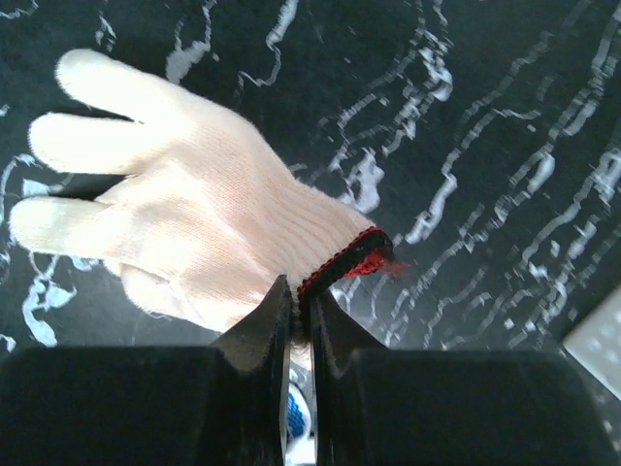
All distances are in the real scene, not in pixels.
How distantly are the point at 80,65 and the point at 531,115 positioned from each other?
264 millimetres

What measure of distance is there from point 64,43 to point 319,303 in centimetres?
18.5

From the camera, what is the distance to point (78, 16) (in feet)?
0.602

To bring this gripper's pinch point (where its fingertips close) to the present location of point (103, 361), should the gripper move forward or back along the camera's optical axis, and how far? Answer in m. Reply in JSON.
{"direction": "back", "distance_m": 0.116}

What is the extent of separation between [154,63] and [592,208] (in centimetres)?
31.2

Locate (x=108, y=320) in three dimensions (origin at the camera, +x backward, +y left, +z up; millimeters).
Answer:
(-240, 124, -54)

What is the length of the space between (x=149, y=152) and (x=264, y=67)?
0.252 ft

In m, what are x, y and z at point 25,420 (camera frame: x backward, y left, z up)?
(-0.030, 0.022, -0.015)

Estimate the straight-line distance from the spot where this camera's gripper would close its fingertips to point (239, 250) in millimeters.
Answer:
41

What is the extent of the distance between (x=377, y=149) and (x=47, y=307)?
224 millimetres

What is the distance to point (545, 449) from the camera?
0.029 meters

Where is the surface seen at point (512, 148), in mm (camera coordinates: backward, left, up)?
(-251, -139, 59)

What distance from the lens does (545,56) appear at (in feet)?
0.767

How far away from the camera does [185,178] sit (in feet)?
0.605

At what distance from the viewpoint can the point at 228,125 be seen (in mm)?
179

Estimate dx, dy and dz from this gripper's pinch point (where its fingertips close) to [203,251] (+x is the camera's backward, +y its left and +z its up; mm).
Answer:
(-35, 47, 11)

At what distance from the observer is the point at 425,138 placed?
9.34 inches

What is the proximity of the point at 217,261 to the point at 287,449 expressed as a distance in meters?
0.194

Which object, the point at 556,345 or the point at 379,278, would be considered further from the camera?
the point at 556,345

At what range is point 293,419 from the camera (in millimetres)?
287

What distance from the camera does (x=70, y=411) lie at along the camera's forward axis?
31mm

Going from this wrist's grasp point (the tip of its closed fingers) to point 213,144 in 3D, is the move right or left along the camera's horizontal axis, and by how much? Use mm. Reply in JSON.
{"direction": "left", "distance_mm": 41}

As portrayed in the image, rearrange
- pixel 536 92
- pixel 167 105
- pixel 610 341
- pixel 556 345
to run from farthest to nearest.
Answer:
pixel 556 345, pixel 610 341, pixel 536 92, pixel 167 105

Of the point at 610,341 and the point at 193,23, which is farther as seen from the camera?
the point at 610,341

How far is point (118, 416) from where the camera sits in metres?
0.031

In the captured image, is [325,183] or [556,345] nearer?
[325,183]

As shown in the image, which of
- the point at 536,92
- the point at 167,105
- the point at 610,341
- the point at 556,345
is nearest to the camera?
the point at 167,105
